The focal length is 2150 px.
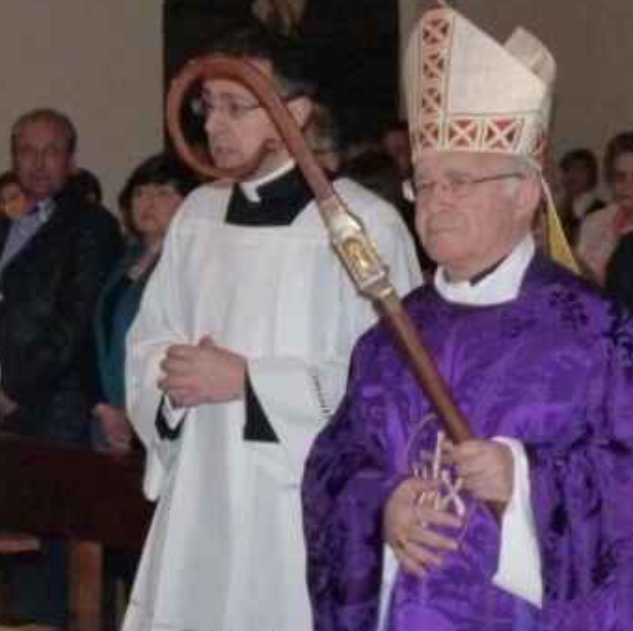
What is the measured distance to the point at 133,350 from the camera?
5.09 m

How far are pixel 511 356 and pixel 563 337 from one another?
95 millimetres

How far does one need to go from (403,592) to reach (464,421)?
398mm

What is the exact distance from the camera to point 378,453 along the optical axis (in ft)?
12.8

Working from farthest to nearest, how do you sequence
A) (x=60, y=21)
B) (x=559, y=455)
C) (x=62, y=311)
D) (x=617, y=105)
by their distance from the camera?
1. (x=617, y=105)
2. (x=60, y=21)
3. (x=62, y=311)
4. (x=559, y=455)

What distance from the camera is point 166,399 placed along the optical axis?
16.0 ft

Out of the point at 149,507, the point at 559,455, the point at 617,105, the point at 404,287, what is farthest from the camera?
the point at 617,105

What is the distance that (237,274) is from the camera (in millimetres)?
4865

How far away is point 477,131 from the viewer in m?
3.84

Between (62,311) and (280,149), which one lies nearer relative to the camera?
(280,149)

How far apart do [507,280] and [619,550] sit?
0.52 meters

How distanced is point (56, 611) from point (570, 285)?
13.1 ft

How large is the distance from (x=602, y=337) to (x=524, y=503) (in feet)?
1.08

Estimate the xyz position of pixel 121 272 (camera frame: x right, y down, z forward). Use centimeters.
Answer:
(-65, -14, 719)

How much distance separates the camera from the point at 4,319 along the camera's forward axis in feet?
23.8

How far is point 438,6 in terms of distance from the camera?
405cm

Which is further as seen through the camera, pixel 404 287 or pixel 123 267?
pixel 123 267

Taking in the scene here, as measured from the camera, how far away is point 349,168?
7.81 metres

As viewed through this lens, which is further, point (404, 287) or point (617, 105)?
point (617, 105)

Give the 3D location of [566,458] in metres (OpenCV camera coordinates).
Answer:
(0.42, 0.24, 3.60)

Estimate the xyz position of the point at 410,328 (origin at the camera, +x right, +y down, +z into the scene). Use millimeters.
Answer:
(154, 21, 3545)

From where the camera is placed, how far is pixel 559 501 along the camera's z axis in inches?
140

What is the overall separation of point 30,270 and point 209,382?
2.72 m
